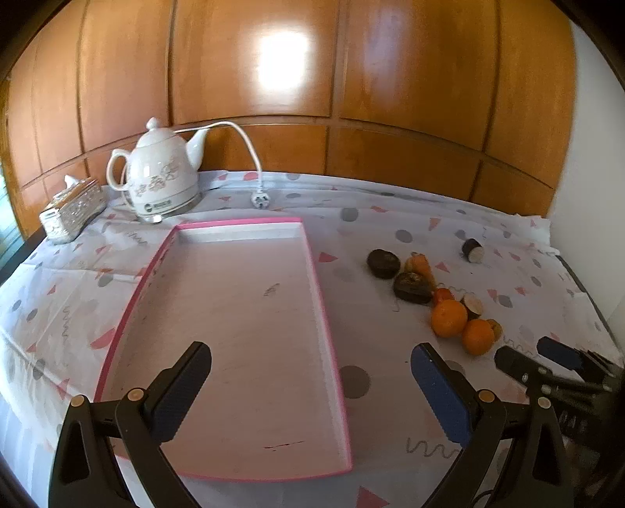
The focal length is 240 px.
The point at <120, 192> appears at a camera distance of 475 mm.
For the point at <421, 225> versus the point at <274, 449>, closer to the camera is the point at <274, 449>.
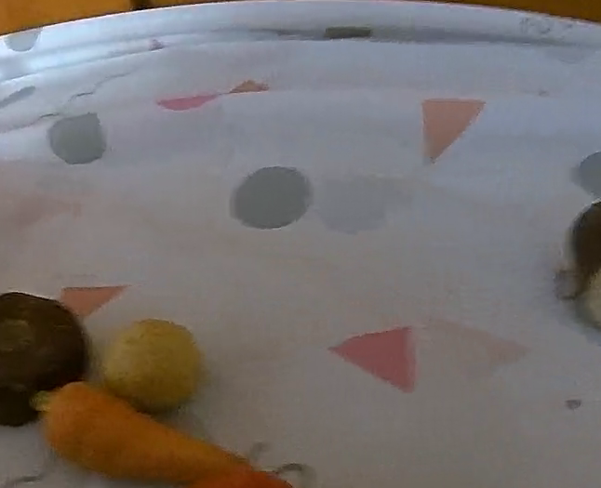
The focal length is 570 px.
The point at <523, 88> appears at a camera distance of 278 mm.
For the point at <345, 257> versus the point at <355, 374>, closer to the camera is the point at <355, 374>.
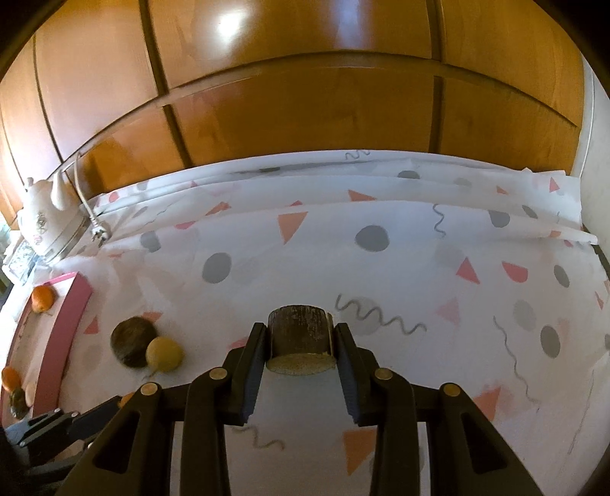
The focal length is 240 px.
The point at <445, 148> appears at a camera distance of 259 mm.
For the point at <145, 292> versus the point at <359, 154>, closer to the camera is the point at <145, 292>.
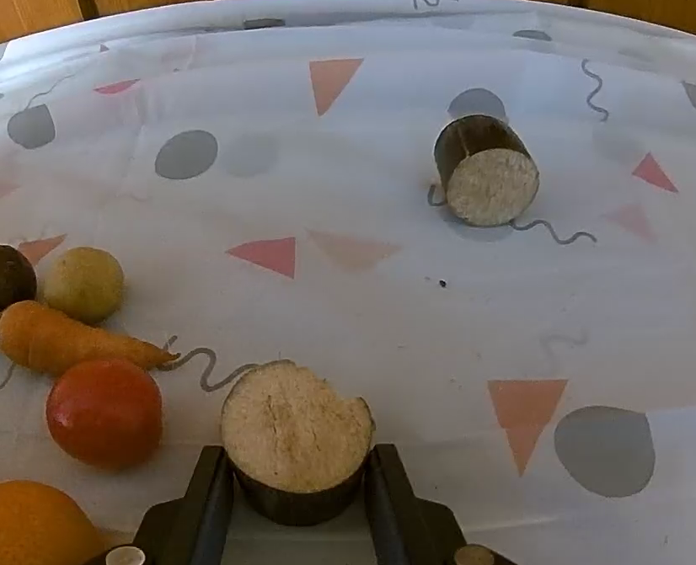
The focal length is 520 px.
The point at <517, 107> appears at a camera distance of 235 mm.
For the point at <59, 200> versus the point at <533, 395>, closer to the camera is the point at <533, 395>.
